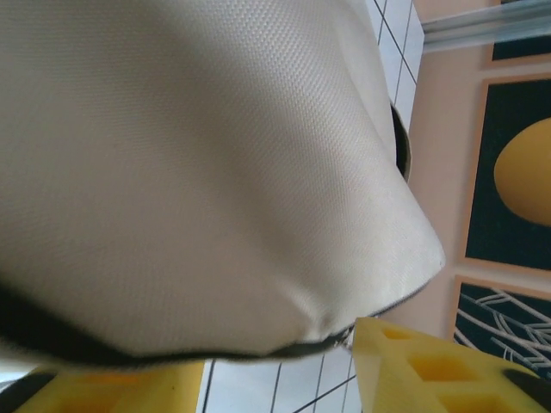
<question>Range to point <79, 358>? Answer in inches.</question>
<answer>2.3 in</answer>
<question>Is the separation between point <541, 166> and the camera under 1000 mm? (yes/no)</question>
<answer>Yes</answer>
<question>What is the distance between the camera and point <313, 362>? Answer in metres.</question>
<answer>0.399 m</answer>
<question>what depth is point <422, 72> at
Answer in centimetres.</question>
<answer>65.8 cm</answer>
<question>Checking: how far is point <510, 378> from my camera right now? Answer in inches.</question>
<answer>2.4 in</answer>
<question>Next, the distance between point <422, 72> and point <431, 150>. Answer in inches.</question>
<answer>6.3 in</answer>
